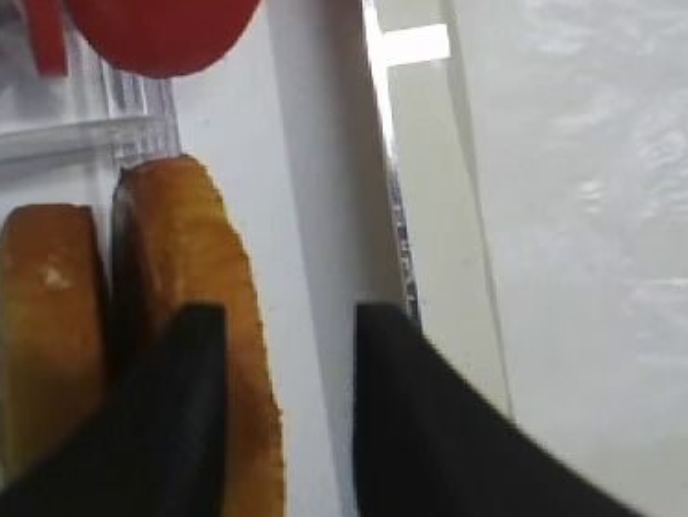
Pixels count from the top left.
Pixel (46,238) and pixel (355,175): which is further from the camera?
Answer: pixel (355,175)
Which is nearest the camera out of pixel (517,365) and pixel (46,306)?
Answer: pixel (46,306)
Could you estimate how far pixel (232,367) is from the camera? [mm]
Answer: 135
Need depth of pixel (10,118) from the camera. [mm]
Answer: 234
Looking at this photo, what's the depth of pixel (137,159)? [mm]
Answer: 242
If you measured straight from pixel (232,367) to pixel (46,306) with a ruler, what would you get? [mm]
Answer: 31
Report the point-to-point distance between pixel (10,118) and pixel (355,175). [mm]
Answer: 97
